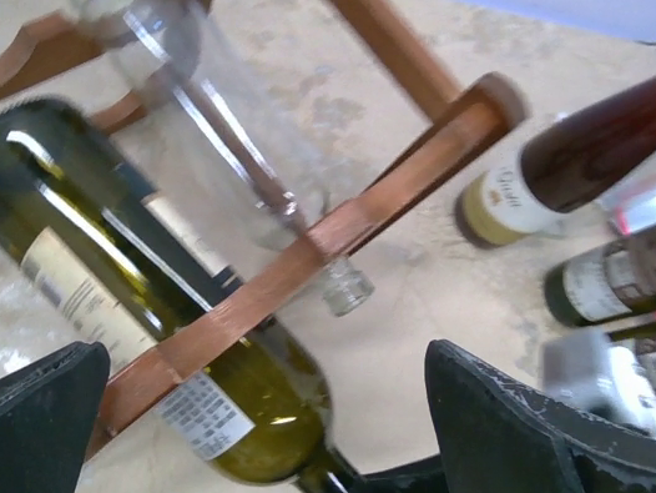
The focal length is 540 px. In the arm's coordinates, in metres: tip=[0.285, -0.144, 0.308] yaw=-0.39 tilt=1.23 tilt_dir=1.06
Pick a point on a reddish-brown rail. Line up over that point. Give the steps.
Reddish-brown rail: at (303, 263)
Going straight down, the gripper lands at: (203, 399)
Offset right in the picture ≈ 0.026 m
Offset up in the picture ≈ 0.044 m
Picture right, in the arm's axes = (cos(yaw), sin(yaw)) = (cos(-0.39), sin(-0.39)) = (0.925, -0.380)
Picture up, in the arm's axes = (-sin(yaw), cos(yaw)) = (0.380, 0.925)
Move = offset right × picture right + offset up × picture up = 0.026 × (0.925, -0.380) + 0.044 × (0.380, 0.925) = (0.041, 0.031) m
Goal = tip + move = (0.285, -0.144) + (0.041, 0.031) = (0.326, -0.113) m
Distance to move = √(0.041² + 0.031²) = 0.051 m
Lined up before moving (within 0.02 m)? 0.051 ≥ 0.02, so no
